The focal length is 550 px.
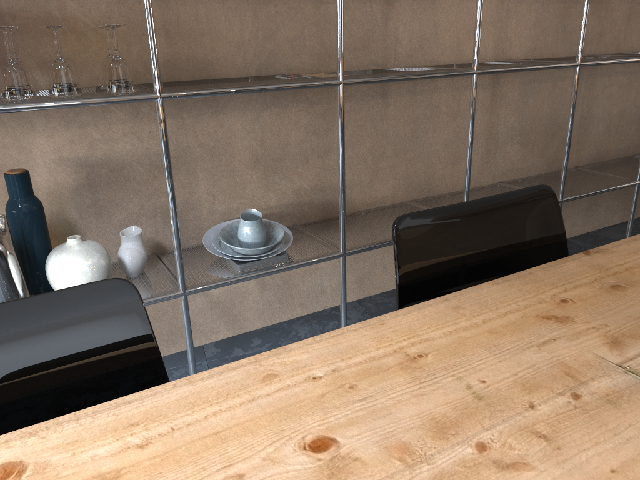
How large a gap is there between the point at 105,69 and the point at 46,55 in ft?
0.65

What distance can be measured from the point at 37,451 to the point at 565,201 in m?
2.34

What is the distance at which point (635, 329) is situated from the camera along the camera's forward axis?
2.60 feet

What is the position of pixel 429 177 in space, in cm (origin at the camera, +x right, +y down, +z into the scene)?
(49, -28, 250)

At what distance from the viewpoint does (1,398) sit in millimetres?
707

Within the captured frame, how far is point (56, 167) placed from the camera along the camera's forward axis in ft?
5.66

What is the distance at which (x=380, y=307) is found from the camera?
7.95ft

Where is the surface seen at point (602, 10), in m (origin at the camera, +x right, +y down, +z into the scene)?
(1.40, -1.13, 2.75)

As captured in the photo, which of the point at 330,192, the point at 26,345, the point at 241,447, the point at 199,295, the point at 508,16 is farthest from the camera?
the point at 508,16

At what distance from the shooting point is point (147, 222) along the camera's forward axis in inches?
75.5

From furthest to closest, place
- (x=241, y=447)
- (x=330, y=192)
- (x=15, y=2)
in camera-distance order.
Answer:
(x=330, y=192)
(x=15, y=2)
(x=241, y=447)

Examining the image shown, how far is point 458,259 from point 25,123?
134 cm

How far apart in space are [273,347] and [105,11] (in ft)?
4.22

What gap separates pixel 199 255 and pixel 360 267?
31.8 inches

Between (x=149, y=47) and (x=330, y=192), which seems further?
(x=330, y=192)

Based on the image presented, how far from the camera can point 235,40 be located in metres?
1.89

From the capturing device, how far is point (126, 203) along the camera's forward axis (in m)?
1.86

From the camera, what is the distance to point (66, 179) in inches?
68.9

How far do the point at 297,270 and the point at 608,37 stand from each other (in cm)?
202

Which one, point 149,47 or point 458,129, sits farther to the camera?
point 458,129

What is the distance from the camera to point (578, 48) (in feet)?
7.25

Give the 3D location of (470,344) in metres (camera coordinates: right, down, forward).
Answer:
(0.21, 0.15, 0.77)
